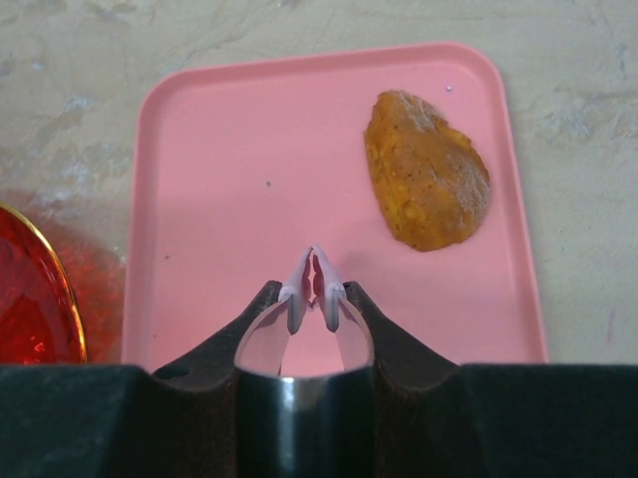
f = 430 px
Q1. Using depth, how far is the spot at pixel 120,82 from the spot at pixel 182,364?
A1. Just about 10.8 in.

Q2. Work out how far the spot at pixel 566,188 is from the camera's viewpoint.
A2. Roughly 9.5 in from the viewpoint.

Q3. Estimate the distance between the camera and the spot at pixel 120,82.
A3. It's roughly 11.5 in from the lens.

